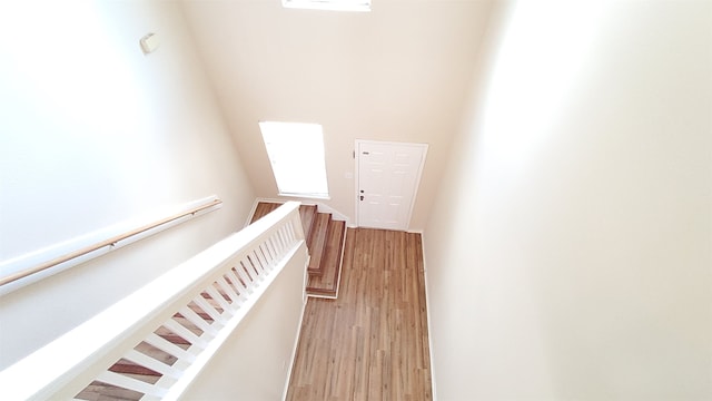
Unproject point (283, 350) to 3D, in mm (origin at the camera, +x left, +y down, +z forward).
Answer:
(715, 1469, 2604)

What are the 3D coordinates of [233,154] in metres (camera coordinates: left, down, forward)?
(1.78, -0.67, 3.84)

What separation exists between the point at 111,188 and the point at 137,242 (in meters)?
0.46

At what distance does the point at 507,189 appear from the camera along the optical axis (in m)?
1.57

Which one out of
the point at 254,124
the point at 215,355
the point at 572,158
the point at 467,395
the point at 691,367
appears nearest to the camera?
the point at 691,367

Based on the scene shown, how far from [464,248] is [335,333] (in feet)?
6.48

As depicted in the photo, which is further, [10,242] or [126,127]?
[126,127]

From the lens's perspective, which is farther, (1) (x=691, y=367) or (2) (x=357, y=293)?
(2) (x=357, y=293)

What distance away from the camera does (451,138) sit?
3.32m

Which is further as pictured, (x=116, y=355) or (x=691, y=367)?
(x=116, y=355)

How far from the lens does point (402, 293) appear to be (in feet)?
12.3

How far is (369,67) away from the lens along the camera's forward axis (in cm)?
283

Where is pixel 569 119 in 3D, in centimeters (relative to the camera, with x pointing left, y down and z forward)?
(-87, -33, 108)

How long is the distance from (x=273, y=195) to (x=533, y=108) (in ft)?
13.4

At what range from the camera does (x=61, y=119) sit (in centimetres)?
164

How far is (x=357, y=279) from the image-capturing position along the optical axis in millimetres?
3924

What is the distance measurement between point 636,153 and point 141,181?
2997 millimetres

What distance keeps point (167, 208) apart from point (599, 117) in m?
3.12

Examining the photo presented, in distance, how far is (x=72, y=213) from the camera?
1.69m

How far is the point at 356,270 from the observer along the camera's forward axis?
405 cm

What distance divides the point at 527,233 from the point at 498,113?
991mm

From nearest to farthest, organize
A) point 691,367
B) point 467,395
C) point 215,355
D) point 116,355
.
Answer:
point 691,367 → point 116,355 → point 215,355 → point 467,395

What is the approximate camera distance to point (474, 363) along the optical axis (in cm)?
178
